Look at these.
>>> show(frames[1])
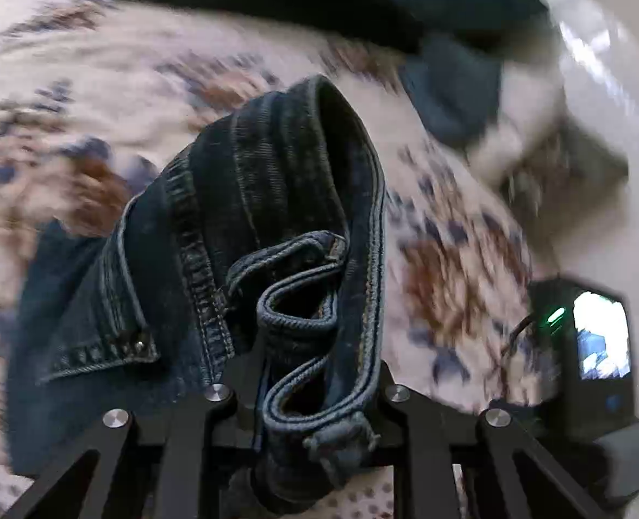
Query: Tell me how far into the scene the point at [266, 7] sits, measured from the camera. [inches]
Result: about 18.4 inches
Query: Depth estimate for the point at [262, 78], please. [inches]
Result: about 16.4 inches
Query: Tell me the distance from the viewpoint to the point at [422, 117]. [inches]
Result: about 20.9 inches
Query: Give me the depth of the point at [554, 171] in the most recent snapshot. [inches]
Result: about 17.1 inches
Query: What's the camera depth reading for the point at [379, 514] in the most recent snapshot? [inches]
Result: about 9.1 inches
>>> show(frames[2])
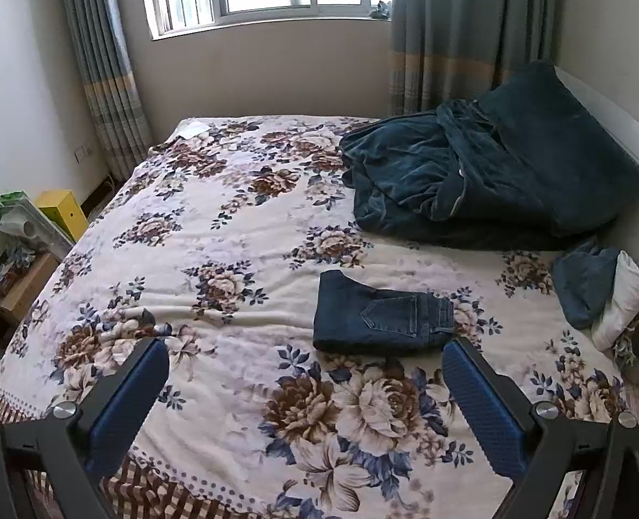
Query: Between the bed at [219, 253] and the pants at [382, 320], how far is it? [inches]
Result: about 18.5 inches
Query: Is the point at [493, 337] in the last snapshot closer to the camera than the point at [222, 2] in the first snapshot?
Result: no
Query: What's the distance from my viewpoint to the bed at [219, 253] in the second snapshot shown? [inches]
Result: about 34.5 inches
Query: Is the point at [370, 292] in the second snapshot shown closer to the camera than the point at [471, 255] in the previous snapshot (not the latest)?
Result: no
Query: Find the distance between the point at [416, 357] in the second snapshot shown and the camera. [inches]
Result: about 26.0 inches
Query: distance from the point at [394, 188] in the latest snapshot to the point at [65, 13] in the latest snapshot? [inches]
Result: about 83.5 inches
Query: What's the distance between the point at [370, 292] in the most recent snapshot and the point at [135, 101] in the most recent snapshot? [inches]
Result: about 69.8 inches
